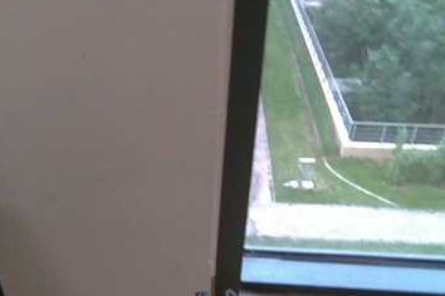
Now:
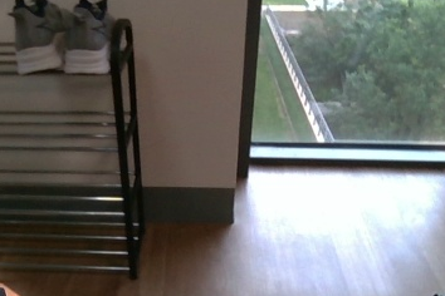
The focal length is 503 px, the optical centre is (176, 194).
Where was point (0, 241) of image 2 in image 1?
hidden
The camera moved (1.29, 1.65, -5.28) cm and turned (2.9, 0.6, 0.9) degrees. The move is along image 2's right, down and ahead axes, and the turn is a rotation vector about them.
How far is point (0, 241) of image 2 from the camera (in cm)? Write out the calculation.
In image 1: hidden, so can't triangulate
Depth ≈ 125.0 cm
